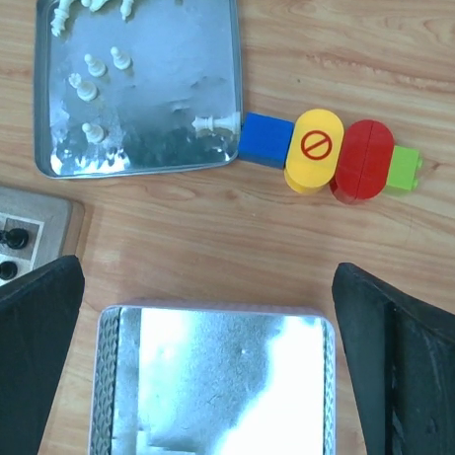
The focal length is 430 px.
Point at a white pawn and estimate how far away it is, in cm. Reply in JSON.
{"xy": [86, 89], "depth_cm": 37.4}
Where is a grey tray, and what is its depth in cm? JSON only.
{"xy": [179, 85], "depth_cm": 37.5}
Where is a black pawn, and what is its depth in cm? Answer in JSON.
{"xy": [16, 237], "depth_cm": 34.1}
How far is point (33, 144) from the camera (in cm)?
37.2
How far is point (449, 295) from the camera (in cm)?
33.3
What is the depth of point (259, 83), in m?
0.371
